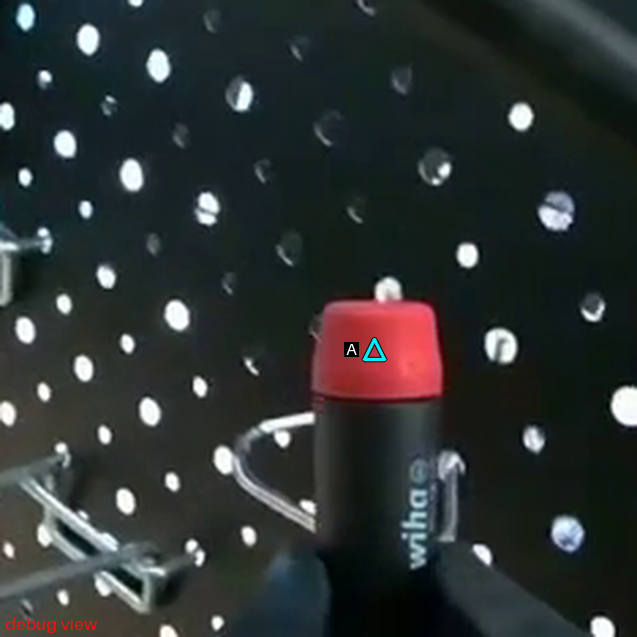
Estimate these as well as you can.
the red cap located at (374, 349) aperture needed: 0.014 m.
